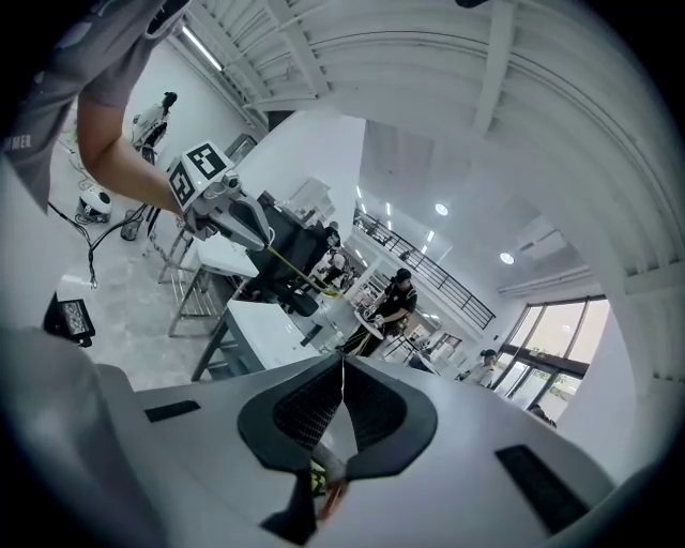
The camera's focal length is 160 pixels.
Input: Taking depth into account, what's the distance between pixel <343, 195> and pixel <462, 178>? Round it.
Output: about 405 centimeters
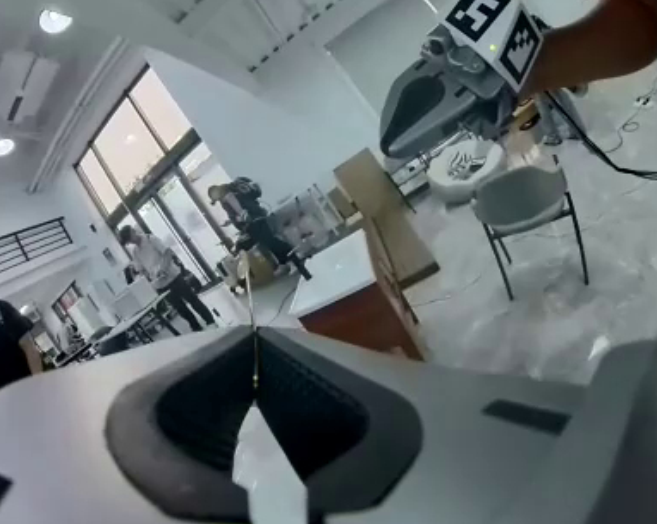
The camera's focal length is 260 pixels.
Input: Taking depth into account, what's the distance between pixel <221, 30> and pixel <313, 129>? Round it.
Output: about 189 centimeters
